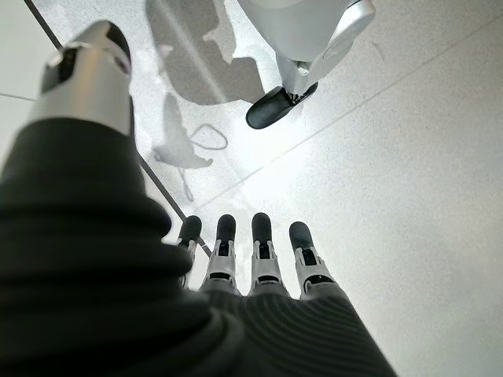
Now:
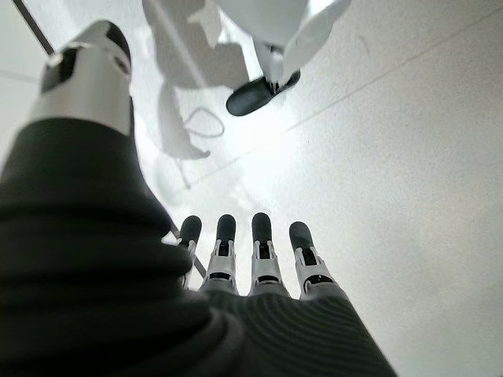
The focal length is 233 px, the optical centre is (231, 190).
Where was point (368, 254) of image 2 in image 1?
[396, 260]
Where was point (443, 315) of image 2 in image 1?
[477, 318]
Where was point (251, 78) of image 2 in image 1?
[266, 91]
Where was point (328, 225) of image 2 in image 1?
[354, 231]
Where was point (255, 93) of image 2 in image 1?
[274, 105]
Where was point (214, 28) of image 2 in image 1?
[230, 45]
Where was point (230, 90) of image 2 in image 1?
[249, 104]
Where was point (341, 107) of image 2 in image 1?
[360, 114]
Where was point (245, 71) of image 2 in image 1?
[260, 84]
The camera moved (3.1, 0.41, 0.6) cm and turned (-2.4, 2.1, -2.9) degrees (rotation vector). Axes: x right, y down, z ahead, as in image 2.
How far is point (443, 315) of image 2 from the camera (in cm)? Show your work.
Match in image 1: (477, 318)
Lens distortion: too large to triangulate
Estimated depth ≈ 59.0 cm
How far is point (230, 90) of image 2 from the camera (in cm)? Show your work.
Match in image 1: (249, 104)
Lens distortion: small
Without the rotation = (249, 104) rotated by (2.4, -2.1, 2.9) degrees = (245, 94)
Parallax in x = 245 − 230 = 15 px
Pixels from centre = 245 − 231 = 14 px
Depth = (focal length × move right − pixels from centre × move ahead) ÷ parallax = (233 × 3.1 − 14 × 0.6) ÷ 15 = (722.3 − 8.4) ÷ 15 = 713.9 ÷ 15 = 47.6 cm
